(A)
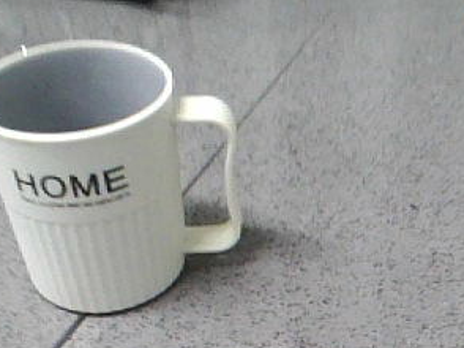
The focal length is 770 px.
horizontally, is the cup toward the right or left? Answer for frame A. left
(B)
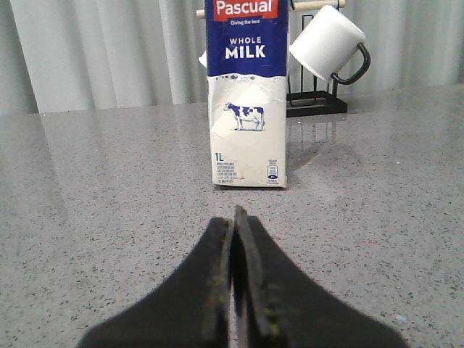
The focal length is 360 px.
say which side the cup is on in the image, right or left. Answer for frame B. right
